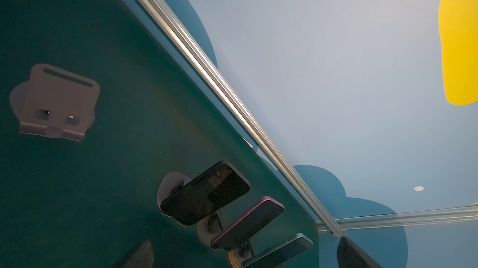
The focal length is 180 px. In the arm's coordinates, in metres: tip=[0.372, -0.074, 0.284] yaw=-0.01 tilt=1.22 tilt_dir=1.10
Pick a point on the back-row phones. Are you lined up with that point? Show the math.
Back-row phones: at (205, 198)
Going straight down, the gripper lands at: (84, 255)
Error right in the image ≈ 0.107 m
Error up in the image ≈ 0.073 m
Image right, in the arm's axes = (cos(yaw), sin(yaw)) = (cos(-0.01), sin(-0.01)) = (1.000, -0.010)
Image up, in the arm's axes = (-sin(yaw), cos(yaw)) = (0.010, 1.000)
Move = error right × image right + error up × image up = 0.107 × (1.000, -0.010) + 0.073 × (0.010, 1.000) = (0.108, 0.072) m
Goal = tip + move = (0.372, -0.074) + (0.108, 0.072) = (0.480, -0.002) m
Distance to move = √(0.108² + 0.072²) = 0.130 m
Lined up (within 0.02 m)? 0.130 ≥ 0.02, so no
